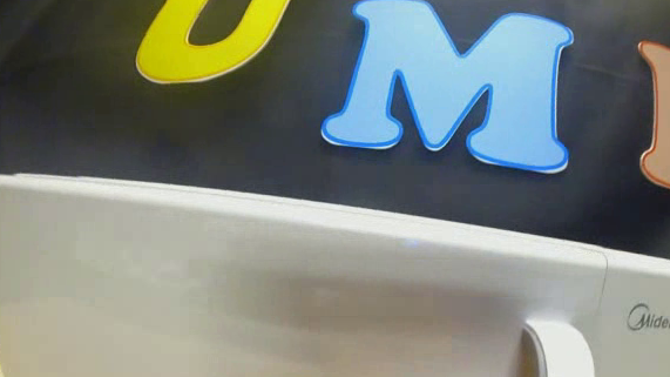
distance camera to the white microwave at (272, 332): 11.8 cm
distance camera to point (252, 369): 11.7 cm
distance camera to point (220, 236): 12.2 cm
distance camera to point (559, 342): 10.0 cm
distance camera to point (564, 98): 47.0 cm
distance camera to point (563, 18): 49.8 cm
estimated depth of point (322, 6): 56.7 cm
